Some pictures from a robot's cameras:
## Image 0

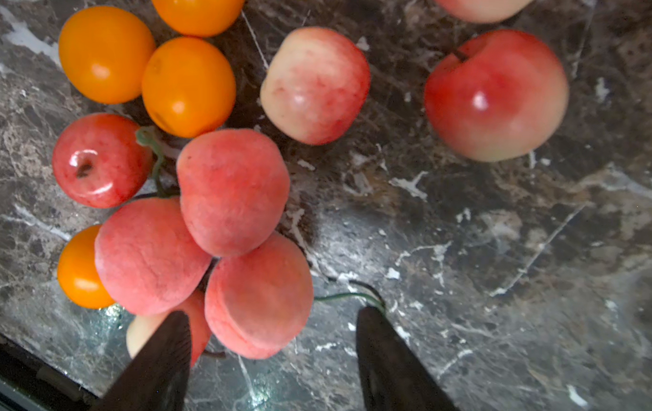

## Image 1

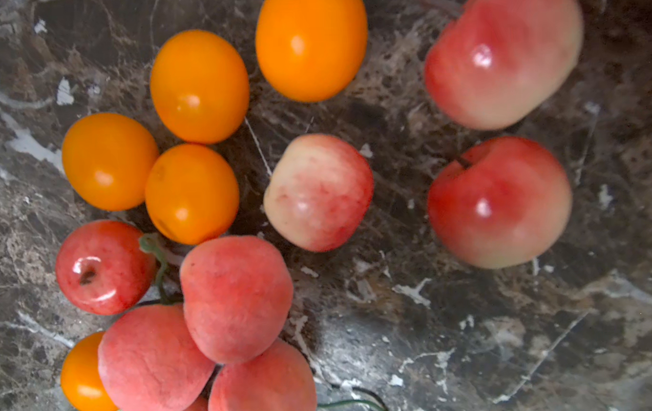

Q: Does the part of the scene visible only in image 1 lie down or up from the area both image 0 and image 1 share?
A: up
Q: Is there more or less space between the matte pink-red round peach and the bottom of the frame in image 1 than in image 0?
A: less
